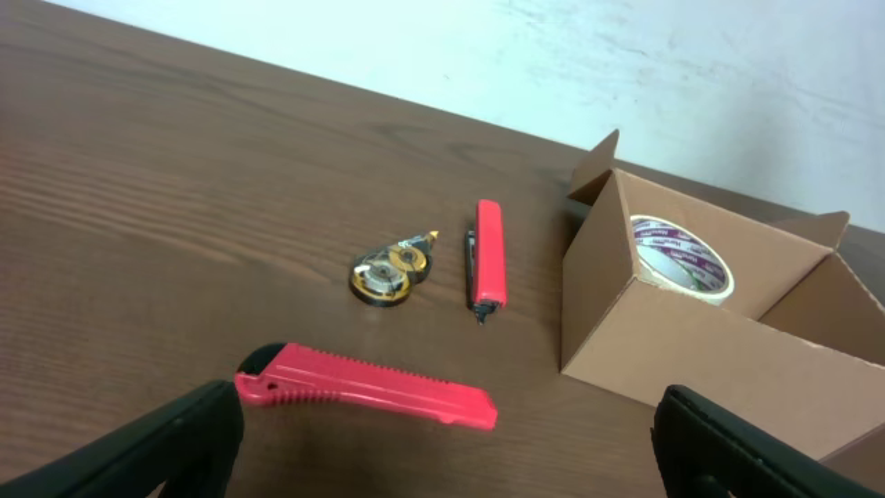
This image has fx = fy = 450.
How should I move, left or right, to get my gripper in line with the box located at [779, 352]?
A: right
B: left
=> A: right
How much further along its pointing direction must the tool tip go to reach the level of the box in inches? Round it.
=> 5 inches
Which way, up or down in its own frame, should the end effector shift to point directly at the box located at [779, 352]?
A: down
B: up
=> A: down
